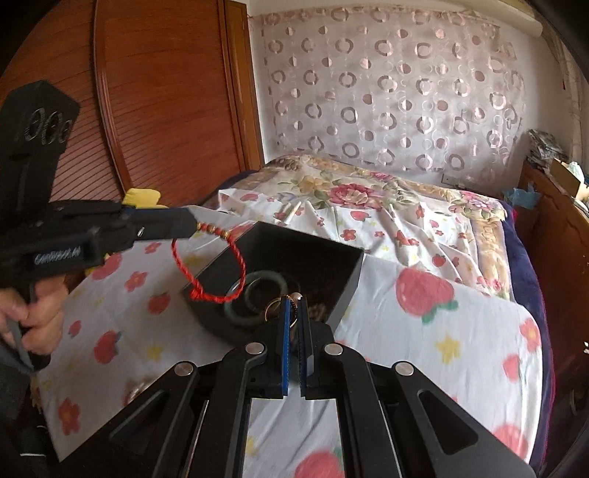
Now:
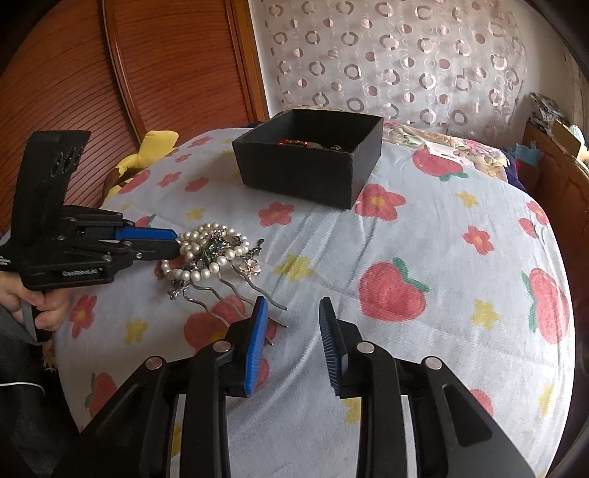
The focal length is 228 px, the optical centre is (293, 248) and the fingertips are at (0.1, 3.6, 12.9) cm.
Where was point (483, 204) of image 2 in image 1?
[466, 351]
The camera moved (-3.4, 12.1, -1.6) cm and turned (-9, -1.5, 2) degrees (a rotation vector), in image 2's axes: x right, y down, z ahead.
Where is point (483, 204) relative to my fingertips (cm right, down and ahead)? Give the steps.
In image 1: (466, 351)
Lens distortion: too large to triangulate
Depth ≈ 18.6 cm
Right of the camera ≈ 21.6 cm
Down from the camera ≈ -4.9 cm
From the fingertips = (right, down, depth) − fingertips = (21.6, -4.9, 18.6) − (0.1, 3.6, 12.9) = (21.5, -8.5, 5.7) cm
Between the fingers? no
